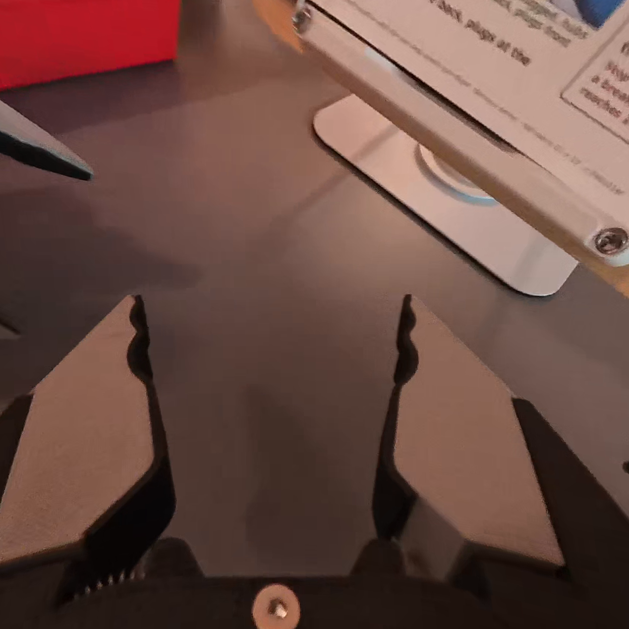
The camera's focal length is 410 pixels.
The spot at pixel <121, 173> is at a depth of 26.1 cm.
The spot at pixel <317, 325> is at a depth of 23.9 cm.
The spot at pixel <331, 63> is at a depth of 23.3 cm.
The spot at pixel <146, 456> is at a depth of 7.0 cm.
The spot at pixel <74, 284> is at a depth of 21.2 cm.
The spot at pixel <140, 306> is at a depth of 12.2 cm.
